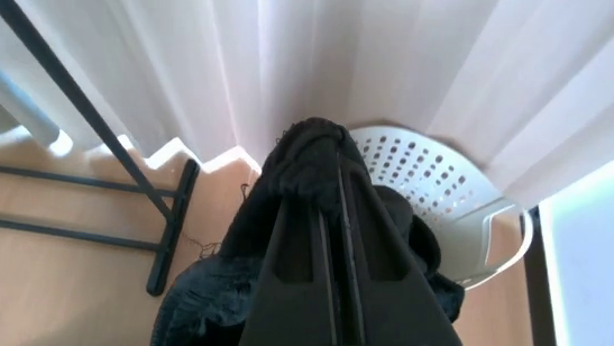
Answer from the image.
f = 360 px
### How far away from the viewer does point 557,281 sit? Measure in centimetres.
roughly 91 centimetres

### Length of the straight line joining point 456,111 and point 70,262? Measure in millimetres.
roughly 1043 millimetres

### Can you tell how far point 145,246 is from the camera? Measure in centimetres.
roughly 99 centimetres

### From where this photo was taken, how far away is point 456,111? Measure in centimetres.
roughly 76 centimetres

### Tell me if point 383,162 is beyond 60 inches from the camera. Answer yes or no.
no

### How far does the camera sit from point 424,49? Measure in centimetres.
roughly 63 centimetres

